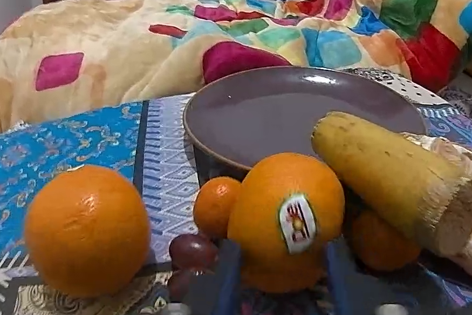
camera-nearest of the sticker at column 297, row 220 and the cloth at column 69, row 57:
the sticker
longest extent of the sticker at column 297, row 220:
2.0 cm
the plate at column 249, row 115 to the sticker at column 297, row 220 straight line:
18.0 cm
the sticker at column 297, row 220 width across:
1.3 cm
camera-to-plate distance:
28.4 cm
